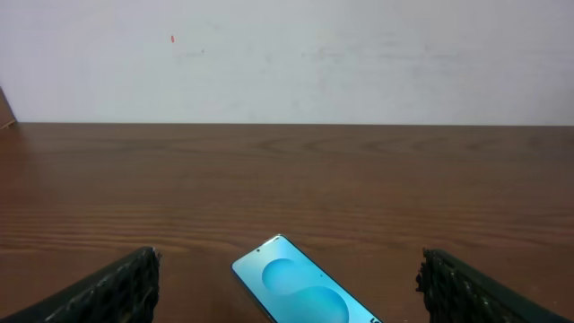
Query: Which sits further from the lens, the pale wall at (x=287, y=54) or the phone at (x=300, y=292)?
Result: The pale wall, it's more distant.
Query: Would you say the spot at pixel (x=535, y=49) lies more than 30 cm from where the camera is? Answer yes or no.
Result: yes
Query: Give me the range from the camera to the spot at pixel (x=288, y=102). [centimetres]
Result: Depth: 60.0 cm.
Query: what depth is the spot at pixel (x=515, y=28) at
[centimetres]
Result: Around 54.9 cm.
